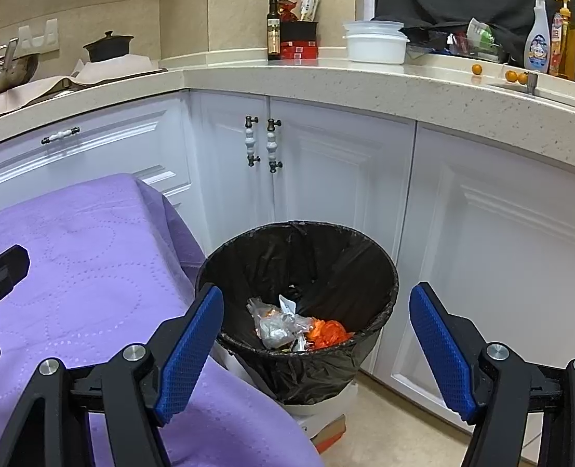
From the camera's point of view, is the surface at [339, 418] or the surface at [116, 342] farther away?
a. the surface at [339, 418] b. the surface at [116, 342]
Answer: a.
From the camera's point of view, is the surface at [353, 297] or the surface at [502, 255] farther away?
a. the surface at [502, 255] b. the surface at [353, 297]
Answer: b.
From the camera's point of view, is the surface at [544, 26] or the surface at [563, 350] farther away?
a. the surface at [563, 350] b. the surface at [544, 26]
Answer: b.
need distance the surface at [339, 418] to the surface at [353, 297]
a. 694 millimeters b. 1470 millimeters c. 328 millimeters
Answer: c.
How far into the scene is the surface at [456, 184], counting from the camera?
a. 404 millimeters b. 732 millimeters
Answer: a.
